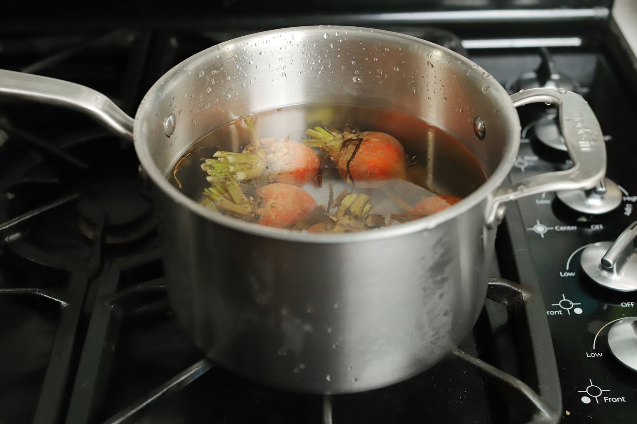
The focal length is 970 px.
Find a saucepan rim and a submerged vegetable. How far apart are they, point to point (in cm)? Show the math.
Saucepan rim: pixel (305, 235), depth ≈ 46.1 cm
Submerged vegetable: pixel (265, 161), depth ≈ 62.8 cm
Gap across the image ≈ 5.2 cm
Depth gap = 62.8 - 46.1 = 16.7 cm
Total distance = sqrt(gap across the image^2 + depth gap^2) = sqrt(5.2^2 + 16.7^2) = 17.5 cm
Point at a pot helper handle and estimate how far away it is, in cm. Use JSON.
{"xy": [576, 146], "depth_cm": 51.3}
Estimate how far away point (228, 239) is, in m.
0.48
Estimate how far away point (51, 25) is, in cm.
81.4
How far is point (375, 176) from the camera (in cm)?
61.8
